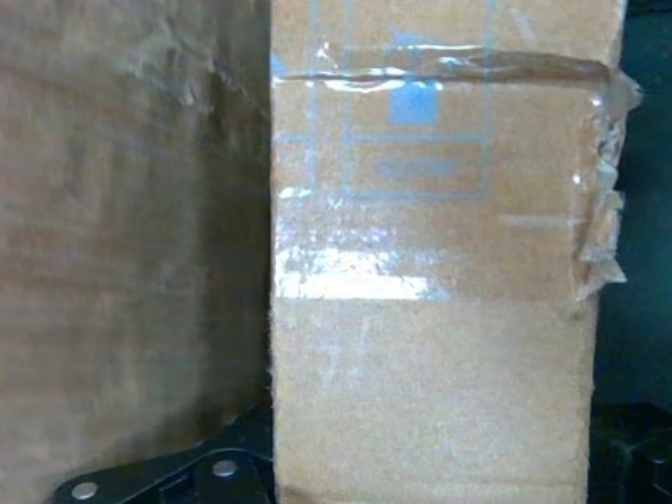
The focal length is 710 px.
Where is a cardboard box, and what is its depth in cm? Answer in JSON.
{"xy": [450, 92], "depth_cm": 10.9}
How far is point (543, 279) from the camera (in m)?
0.11
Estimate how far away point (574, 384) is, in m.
0.11
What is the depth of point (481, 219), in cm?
11.1
